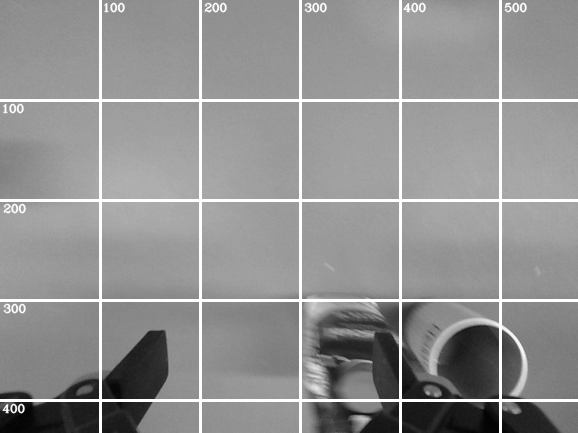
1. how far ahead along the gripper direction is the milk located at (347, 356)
about 8cm
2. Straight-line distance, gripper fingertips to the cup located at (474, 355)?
about 31cm
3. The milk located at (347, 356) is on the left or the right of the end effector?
right
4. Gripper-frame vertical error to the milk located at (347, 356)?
4cm down
